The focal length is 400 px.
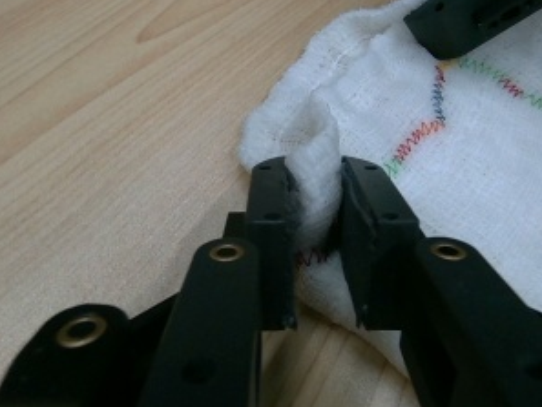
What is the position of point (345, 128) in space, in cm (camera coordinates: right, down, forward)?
(2.1, -2.1, 10.9)

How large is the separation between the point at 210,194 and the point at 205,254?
0.148 ft

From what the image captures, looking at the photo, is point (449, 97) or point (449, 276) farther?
point (449, 97)

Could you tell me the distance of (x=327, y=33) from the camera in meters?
0.121

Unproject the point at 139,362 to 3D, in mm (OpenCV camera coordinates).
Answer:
(-20, 25, 62)

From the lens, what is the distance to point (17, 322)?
94mm

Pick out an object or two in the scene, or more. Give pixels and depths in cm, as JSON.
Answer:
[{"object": "cloth", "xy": [486, 139], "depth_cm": 11.6}]

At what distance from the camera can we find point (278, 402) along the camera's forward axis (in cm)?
9.1

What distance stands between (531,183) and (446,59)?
1.88 inches

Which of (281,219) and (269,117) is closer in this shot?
(281,219)

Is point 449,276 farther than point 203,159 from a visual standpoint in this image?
No

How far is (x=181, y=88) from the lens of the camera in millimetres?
129

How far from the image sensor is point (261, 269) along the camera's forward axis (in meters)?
0.076

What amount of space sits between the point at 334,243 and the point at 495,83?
85mm

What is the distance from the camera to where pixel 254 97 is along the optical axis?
13.0 centimetres

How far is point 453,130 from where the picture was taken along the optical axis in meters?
0.115

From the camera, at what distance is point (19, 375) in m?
0.052

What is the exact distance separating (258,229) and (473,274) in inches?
1.48
